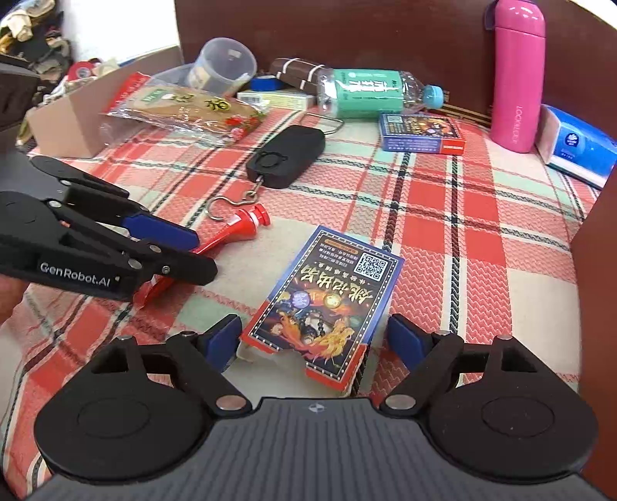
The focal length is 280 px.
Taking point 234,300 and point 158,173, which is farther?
point 158,173

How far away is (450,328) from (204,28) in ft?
1.846

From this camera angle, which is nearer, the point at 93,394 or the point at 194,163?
the point at 93,394

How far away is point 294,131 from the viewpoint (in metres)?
0.276

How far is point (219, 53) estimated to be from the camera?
339mm

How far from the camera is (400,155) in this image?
27.1cm

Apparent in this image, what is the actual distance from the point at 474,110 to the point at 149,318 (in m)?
0.448

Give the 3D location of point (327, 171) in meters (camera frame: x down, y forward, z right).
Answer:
(-0.073, 0.259, 0.012)

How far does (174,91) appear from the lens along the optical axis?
1.083 ft

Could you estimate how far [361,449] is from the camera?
4.3 centimetres

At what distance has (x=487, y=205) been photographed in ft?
0.716

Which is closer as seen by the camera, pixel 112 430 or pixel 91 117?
pixel 112 430

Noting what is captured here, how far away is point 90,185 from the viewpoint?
0.147 m

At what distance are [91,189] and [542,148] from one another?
0.455 meters

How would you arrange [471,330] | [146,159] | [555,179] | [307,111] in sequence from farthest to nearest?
[307,111] > [146,159] > [555,179] > [471,330]

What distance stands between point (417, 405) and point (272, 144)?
0.255 metres

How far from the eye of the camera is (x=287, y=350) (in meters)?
0.133

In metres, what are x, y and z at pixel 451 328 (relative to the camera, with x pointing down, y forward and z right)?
(0.047, 0.150, 0.081)

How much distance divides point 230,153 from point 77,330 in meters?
0.232

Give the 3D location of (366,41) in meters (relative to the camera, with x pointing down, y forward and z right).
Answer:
(-0.291, 0.317, 0.073)

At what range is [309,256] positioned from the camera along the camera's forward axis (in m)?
0.166

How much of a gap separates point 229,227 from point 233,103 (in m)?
0.221

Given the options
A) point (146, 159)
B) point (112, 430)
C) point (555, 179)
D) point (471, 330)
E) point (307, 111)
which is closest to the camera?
point (112, 430)
